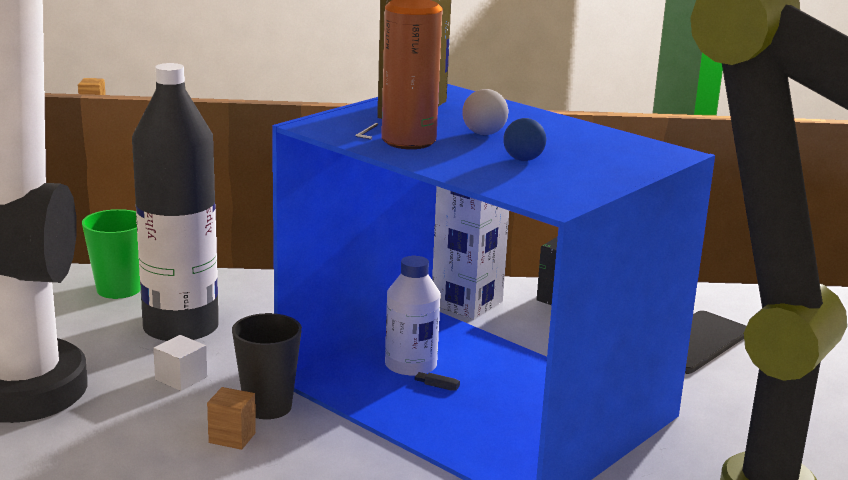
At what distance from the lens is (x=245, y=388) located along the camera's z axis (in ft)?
4.035

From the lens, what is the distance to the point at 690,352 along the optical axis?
139.3 cm

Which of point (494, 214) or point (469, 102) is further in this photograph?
point (494, 214)

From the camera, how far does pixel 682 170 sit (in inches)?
44.12

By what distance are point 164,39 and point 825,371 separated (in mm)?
3187

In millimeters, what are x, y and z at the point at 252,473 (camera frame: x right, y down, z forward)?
(-163, 222, 1149)

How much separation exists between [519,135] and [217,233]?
93.6 centimetres

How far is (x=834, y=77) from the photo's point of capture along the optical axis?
97.7 cm

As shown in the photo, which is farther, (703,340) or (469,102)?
(703,340)

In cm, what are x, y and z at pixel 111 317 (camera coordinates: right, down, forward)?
(-37.1, 9.2, 143.6)

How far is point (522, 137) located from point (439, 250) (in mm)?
386

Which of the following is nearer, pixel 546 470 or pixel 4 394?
pixel 546 470

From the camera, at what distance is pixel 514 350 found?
1.387 metres

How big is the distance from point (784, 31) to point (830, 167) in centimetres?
99.3

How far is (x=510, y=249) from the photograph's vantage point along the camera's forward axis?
1954 mm

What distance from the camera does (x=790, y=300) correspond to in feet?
3.382

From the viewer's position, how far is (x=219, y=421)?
1.181m
